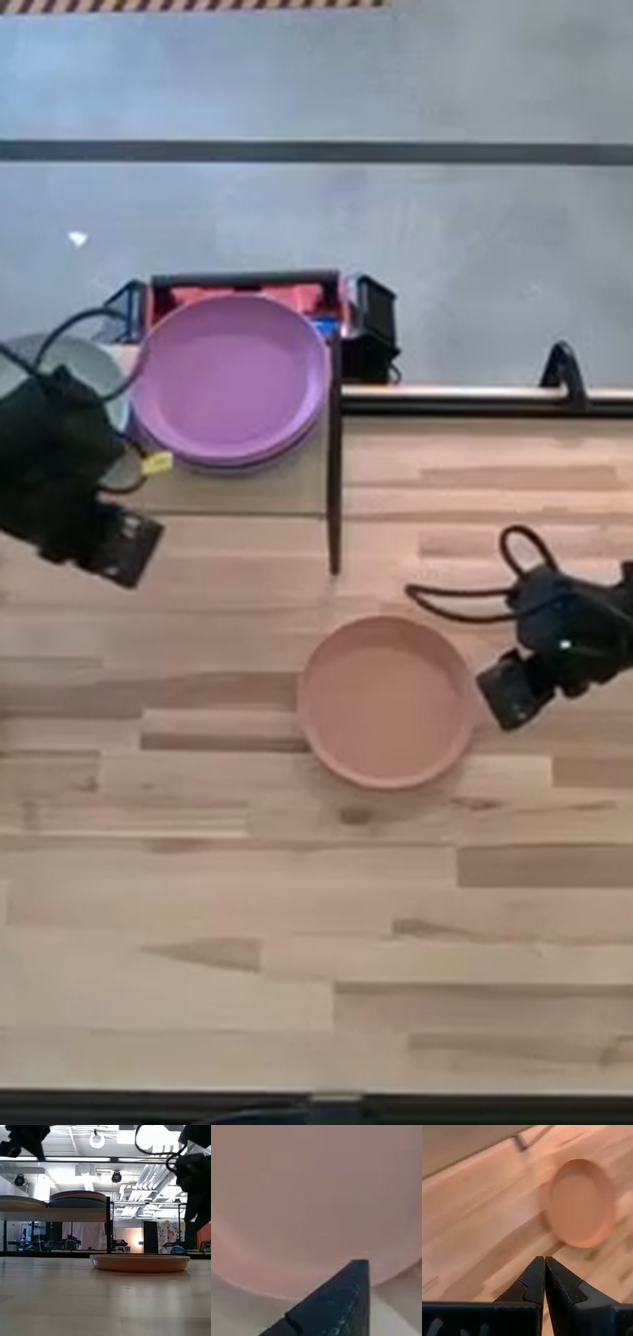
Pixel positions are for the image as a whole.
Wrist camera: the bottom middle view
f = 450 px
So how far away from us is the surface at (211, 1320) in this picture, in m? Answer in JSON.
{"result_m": 0.254}
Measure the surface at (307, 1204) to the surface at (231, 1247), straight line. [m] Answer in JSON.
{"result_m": 0.048}
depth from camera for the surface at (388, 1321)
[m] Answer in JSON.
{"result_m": 0.201}
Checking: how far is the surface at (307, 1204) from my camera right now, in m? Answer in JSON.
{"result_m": 0.218}
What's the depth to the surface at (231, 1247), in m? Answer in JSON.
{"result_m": 0.238}
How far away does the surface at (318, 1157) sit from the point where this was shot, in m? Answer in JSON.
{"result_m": 0.212}
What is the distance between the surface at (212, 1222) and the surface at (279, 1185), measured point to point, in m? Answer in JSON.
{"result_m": 0.043}
